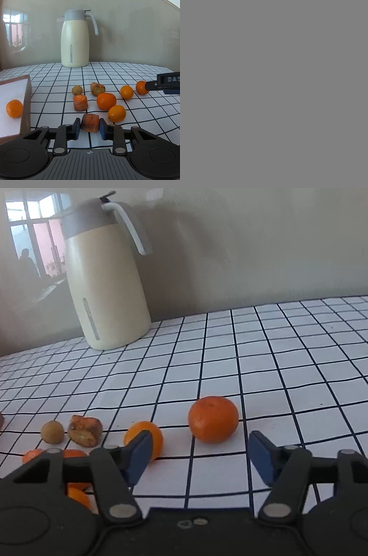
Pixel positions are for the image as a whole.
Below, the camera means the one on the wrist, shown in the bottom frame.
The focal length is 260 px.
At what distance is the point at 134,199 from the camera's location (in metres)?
0.446

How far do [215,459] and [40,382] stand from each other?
0.357 meters

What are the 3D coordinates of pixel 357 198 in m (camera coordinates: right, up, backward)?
(0.356, 0.371, -0.367)

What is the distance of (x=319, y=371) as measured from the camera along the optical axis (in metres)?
0.274

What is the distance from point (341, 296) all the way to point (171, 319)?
0.380 metres

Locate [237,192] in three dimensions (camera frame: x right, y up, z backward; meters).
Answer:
(0.097, 0.352, -0.417)

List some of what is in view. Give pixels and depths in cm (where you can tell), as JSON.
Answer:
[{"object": "checked table", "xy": [348, 364], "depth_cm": 27.1}, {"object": "mandarin", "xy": [214, 420], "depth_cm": 20.8}, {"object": "orange", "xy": [157, 438]}]

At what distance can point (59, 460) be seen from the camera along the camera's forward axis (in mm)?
79

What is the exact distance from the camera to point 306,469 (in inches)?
2.84

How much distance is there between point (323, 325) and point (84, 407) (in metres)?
0.374

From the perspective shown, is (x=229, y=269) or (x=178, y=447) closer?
(x=178, y=447)

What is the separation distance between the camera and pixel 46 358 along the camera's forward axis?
523 millimetres

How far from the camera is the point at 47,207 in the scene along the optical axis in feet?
1.514

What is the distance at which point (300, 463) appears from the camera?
0.077 meters

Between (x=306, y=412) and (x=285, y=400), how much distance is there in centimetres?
2.8

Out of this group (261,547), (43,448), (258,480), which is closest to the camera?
(261,547)

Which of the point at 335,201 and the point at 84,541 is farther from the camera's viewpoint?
the point at 335,201

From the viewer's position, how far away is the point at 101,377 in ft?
1.257
